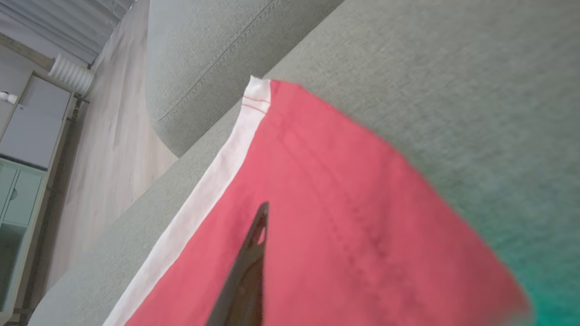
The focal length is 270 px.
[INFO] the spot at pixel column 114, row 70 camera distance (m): 2.30
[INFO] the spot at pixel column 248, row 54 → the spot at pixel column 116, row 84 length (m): 2.22
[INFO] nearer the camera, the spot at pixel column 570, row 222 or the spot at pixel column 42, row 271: spot at pixel column 570, row 222
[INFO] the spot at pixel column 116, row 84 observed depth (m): 2.07
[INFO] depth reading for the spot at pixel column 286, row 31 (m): 0.32
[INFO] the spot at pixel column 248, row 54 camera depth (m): 0.34
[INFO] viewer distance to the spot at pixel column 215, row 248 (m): 0.12
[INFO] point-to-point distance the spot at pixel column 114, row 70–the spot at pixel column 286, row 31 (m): 2.58
